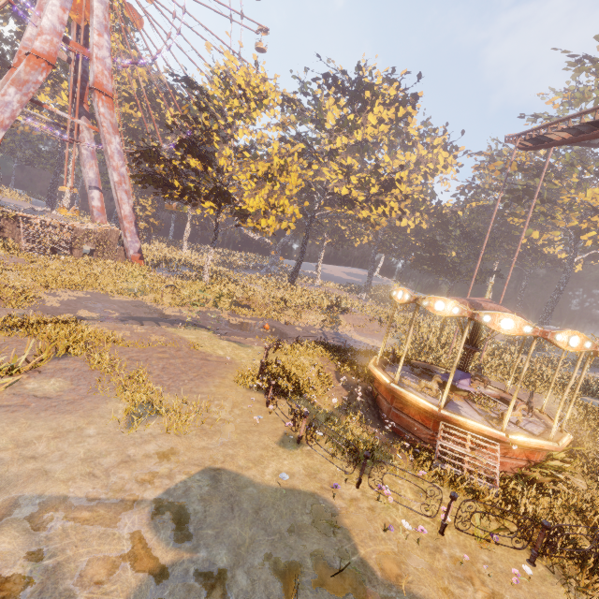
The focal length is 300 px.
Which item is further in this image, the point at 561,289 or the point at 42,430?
the point at 561,289

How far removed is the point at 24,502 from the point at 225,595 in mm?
3782

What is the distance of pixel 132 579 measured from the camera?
14.5 feet

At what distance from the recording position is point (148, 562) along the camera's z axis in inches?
186

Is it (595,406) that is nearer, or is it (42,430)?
(42,430)

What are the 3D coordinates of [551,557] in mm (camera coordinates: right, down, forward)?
(5806, 5936, 6895)

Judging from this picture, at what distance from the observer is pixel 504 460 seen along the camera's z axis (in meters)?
10.2

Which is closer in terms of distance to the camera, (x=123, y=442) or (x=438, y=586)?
(x=438, y=586)

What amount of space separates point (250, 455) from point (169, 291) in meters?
17.7

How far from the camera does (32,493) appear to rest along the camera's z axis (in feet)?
17.4

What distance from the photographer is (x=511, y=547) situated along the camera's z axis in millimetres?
6652

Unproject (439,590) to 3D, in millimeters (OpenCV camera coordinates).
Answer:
(2564, 5325, 5488)

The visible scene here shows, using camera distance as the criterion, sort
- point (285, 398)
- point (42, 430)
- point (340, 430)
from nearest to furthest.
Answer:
point (42, 430) → point (340, 430) → point (285, 398)

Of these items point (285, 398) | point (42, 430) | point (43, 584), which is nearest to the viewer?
point (43, 584)

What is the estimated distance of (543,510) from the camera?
8617mm

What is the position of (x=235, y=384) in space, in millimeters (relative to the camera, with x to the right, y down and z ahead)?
(-2430, 3210, 11352)

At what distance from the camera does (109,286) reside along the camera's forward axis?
22922 millimetres

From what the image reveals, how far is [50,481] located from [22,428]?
1.91 m

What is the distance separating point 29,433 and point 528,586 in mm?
10915

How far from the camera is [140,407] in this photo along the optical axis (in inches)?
335

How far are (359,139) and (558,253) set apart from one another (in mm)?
39474

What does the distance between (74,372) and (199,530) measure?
681 centimetres

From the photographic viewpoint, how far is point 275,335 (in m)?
22.1
